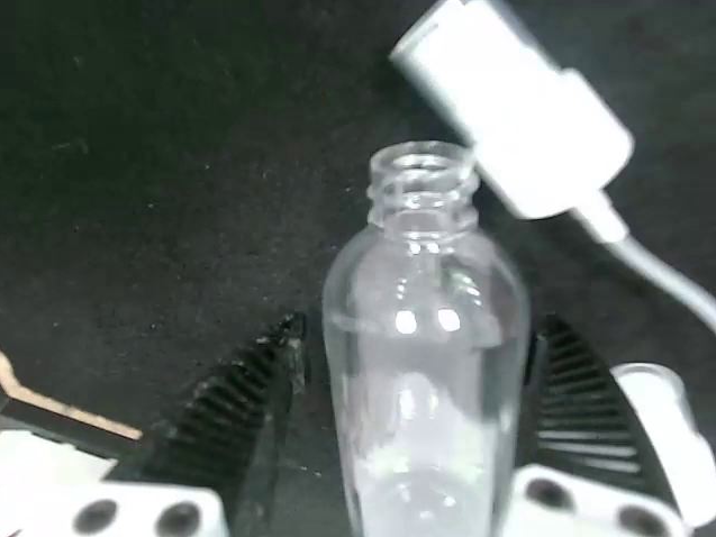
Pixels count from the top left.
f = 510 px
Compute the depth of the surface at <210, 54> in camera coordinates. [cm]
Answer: 11.0 cm or so.
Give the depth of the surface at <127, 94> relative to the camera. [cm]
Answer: I'd estimate 11.5 cm.
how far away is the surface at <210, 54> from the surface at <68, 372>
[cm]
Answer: That's roughly 10.7 cm.
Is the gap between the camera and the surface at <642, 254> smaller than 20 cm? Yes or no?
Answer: Yes.
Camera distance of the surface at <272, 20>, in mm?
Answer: The depth is 107 mm.
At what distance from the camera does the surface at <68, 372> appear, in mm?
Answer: 156 mm.
